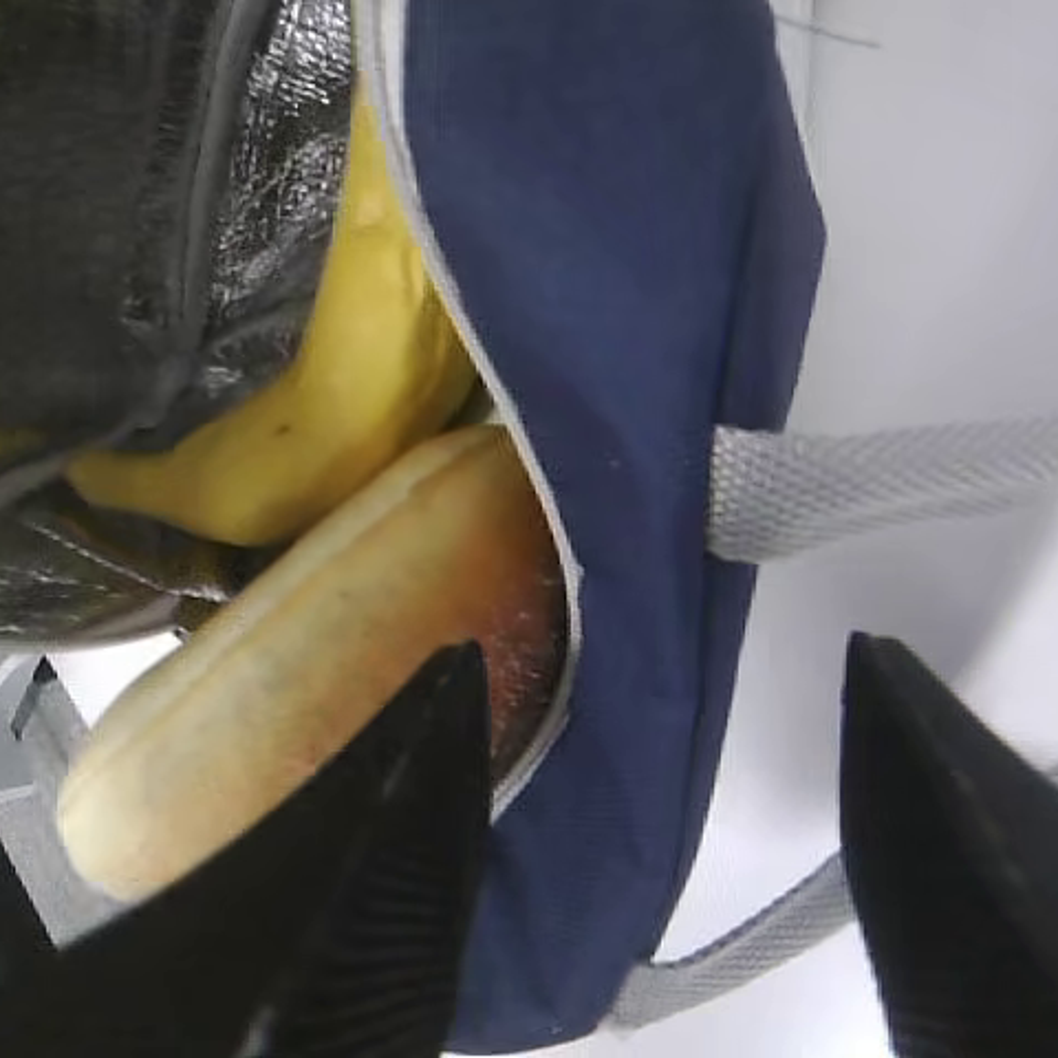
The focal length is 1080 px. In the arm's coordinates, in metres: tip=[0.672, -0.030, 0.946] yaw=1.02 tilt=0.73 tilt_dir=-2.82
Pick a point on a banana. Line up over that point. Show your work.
Banana: pixel (382, 375)
Going straight down, the gripper lands at: (1038, 605)
Gap right in the picture ≈ -0.110 m
Gap up in the picture ≈ 0.052 m
Picture right, in the arm's axes = (cos(yaw), sin(yaw)) = (cos(1.02), sin(1.02)) = (0.523, 0.852)
Picture up, in the arm's axes = (-sin(yaw), cos(yaw)) = (-0.852, 0.523)
Move = gap right × picture right + gap up × picture up = -0.110 × (0.523, 0.852) + 0.052 × (-0.852, 0.523) = (-0.102, -0.067) m
New position = tip + move = (0.672, -0.030) + (-0.102, -0.067) = (0.570, -0.097) m
Length of the move = √((-0.102)² + (-0.067)²) = 0.122 m
Lined up already (within 0.02 m)? 0.122 ≥ 0.02, so no
